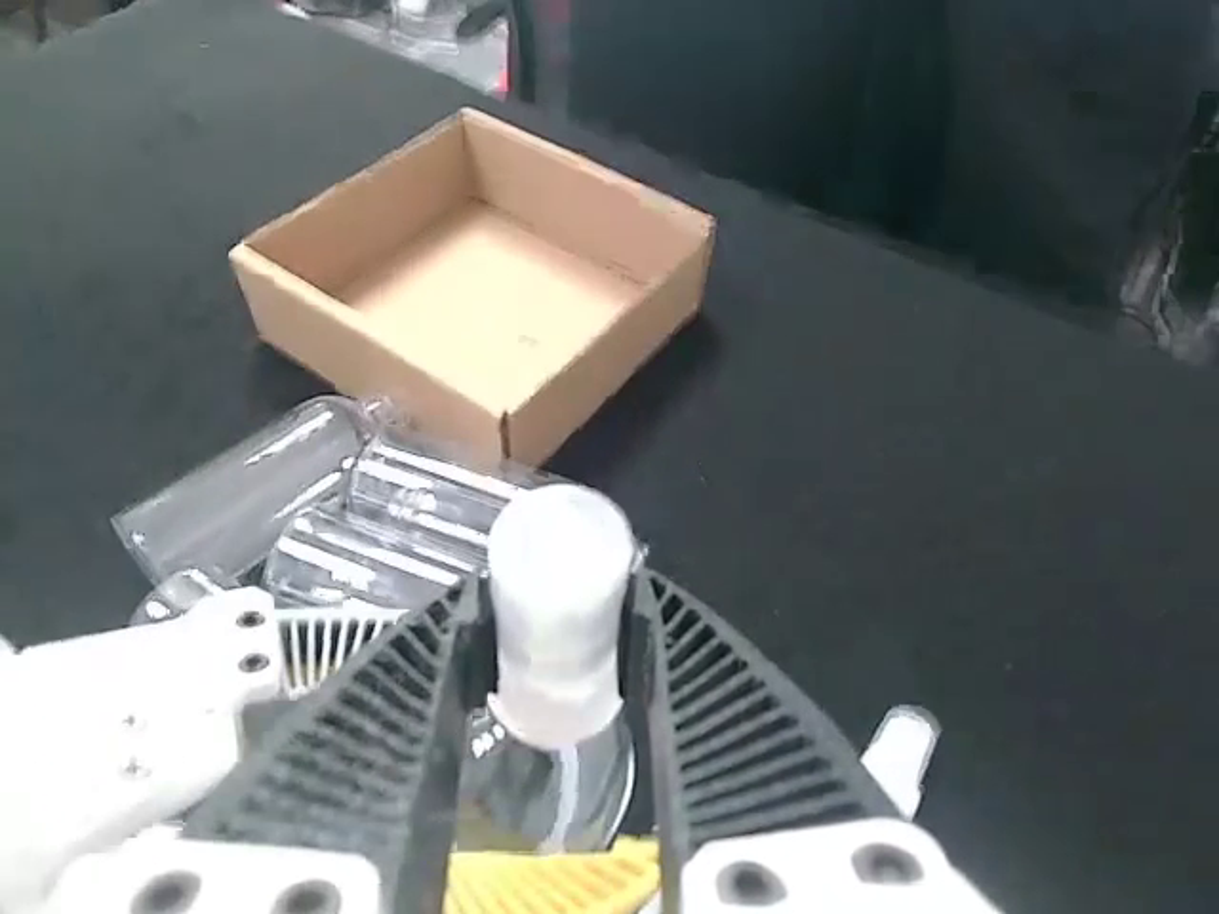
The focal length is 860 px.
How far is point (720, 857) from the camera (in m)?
0.07
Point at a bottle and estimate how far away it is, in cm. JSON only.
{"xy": [564, 600], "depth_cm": 11.7}
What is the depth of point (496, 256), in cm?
43.3
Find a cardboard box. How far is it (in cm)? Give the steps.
Position in the image: (484, 280)
Opposite edges: (307, 202), (645, 359)
Span in the image = √((645 − 307)² + (359 − 202)²) = 373 px
Actual span ≈ 16.9 cm
Distance from the camera = focal length × actual span ÷ span in the image = 860 × 16.9 ÷ 373 = 39.0 cm
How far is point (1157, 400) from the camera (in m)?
0.39
